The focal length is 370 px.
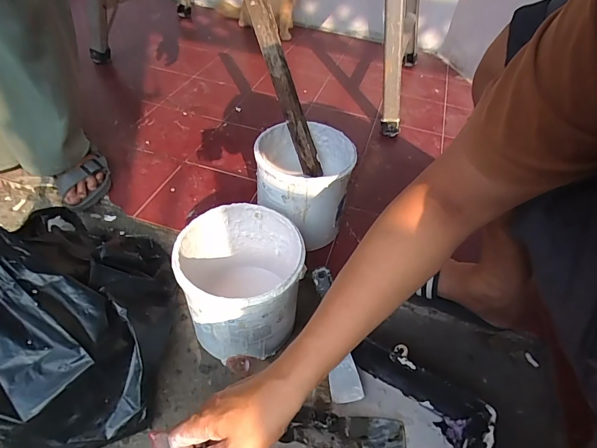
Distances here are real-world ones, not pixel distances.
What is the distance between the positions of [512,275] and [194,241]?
482 mm

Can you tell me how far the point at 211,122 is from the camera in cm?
104.3

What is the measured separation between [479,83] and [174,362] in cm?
59.7

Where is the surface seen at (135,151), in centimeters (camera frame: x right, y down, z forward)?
(-41.2, -18.4, 93.5)

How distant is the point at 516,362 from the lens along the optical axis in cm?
64.1

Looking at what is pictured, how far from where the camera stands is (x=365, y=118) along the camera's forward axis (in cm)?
113.6

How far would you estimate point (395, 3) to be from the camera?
33.04 inches

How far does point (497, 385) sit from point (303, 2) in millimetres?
1528

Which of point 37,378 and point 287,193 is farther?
point 287,193

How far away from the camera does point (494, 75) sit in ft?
1.35

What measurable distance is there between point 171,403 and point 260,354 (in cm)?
14.7

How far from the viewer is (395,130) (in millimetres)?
1037

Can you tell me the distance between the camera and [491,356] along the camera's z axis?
0.64m

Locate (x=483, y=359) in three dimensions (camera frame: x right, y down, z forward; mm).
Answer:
(325, 236, 638)

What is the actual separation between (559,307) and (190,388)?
0.51m

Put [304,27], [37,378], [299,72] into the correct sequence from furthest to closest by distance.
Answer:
[304,27]
[299,72]
[37,378]

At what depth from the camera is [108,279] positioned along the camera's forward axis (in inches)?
21.86

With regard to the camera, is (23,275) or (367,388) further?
(367,388)

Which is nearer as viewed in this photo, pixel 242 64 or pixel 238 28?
pixel 242 64

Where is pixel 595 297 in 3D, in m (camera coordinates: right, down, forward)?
(0.293, 0.072, 0.355)

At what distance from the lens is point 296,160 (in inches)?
30.55

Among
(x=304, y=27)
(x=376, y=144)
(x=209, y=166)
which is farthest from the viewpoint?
(x=304, y=27)

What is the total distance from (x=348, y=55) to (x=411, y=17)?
282 millimetres
